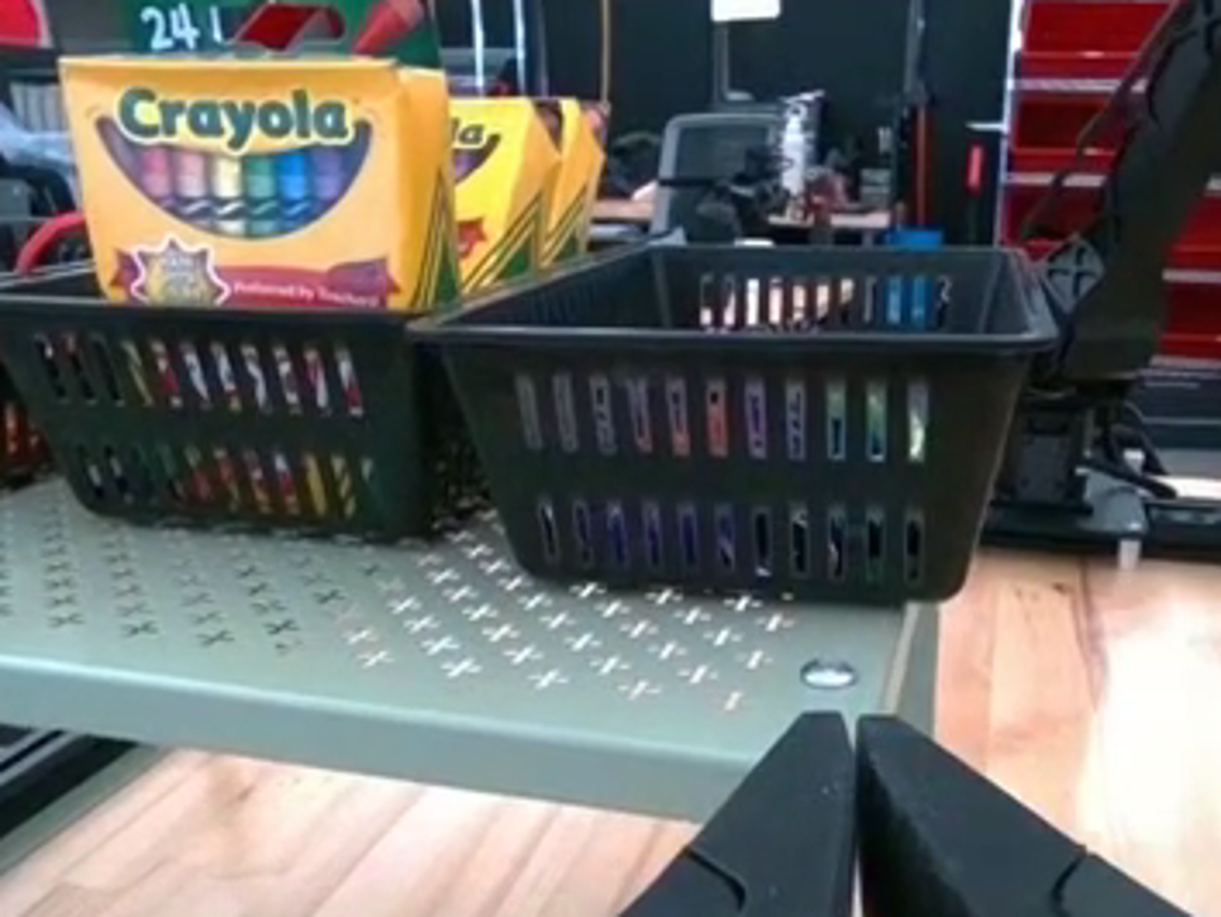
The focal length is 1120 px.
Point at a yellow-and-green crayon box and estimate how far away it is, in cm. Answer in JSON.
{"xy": [267, 170], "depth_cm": 22.8}
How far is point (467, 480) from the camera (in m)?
0.266
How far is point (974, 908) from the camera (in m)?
0.067
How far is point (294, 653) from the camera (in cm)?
19.6
